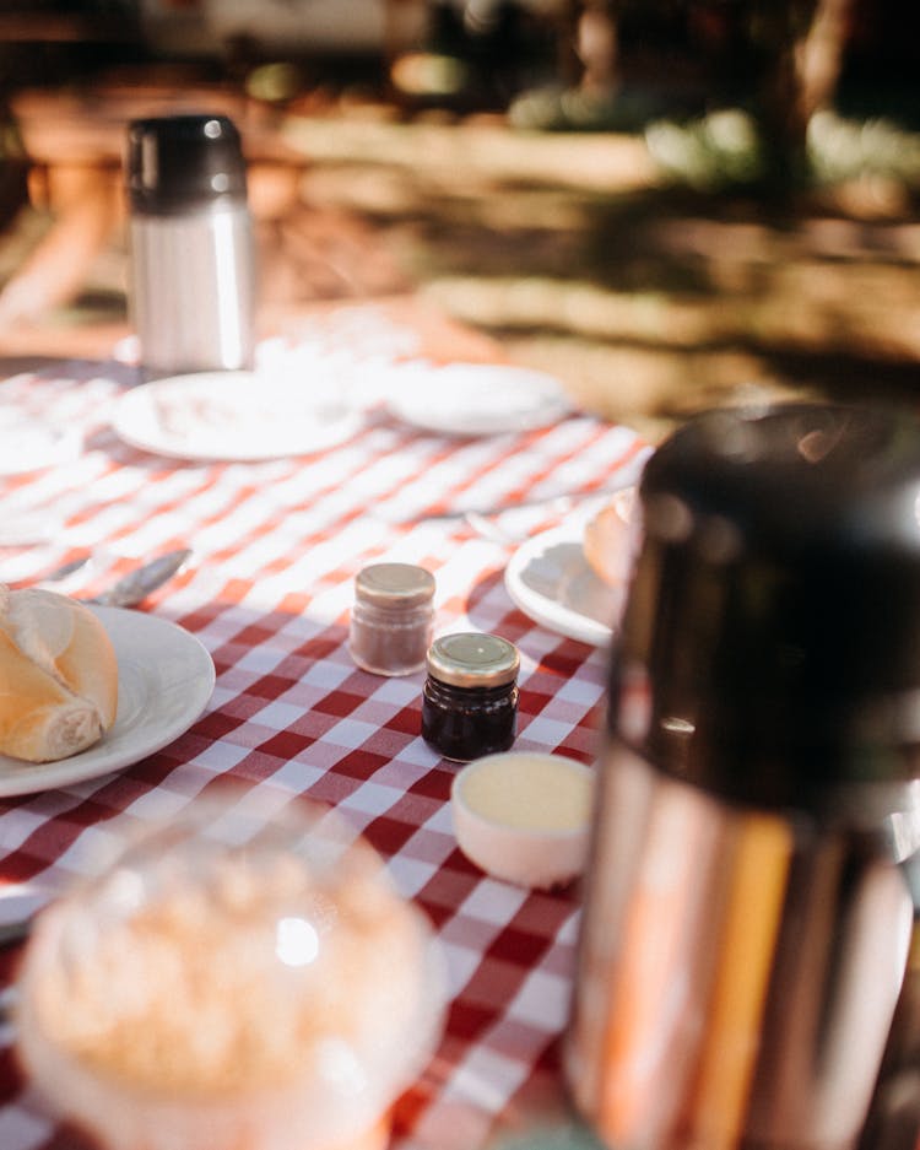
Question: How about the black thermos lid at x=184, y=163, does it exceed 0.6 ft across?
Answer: no

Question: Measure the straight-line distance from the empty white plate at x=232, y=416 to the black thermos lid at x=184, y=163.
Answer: about 0.7 ft

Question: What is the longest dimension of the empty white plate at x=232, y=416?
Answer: about 0.6 ft

